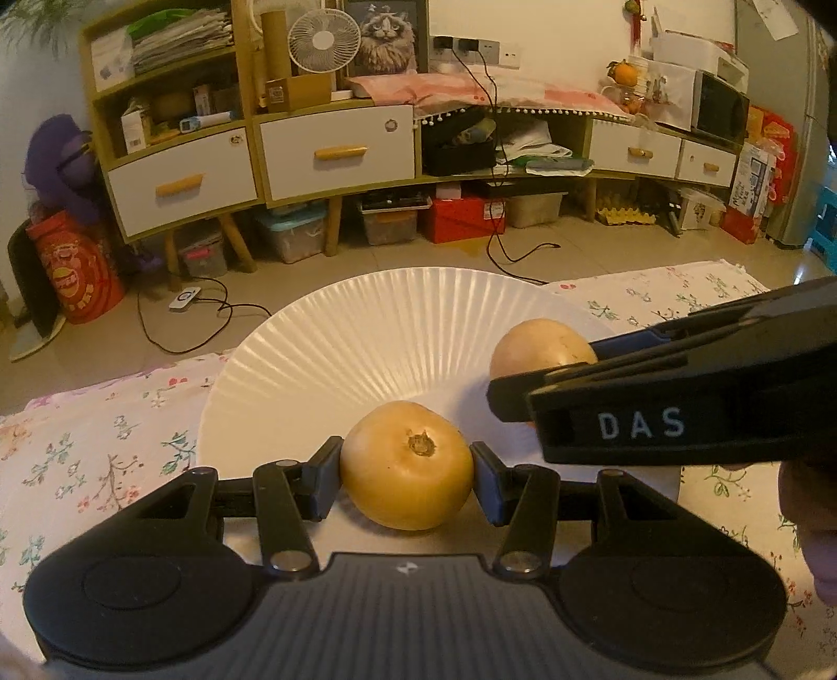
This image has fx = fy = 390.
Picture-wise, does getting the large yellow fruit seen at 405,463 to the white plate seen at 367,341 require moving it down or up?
Up.

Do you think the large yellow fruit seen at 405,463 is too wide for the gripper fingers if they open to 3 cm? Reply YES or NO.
YES.

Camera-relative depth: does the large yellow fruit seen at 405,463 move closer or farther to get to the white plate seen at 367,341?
Farther.

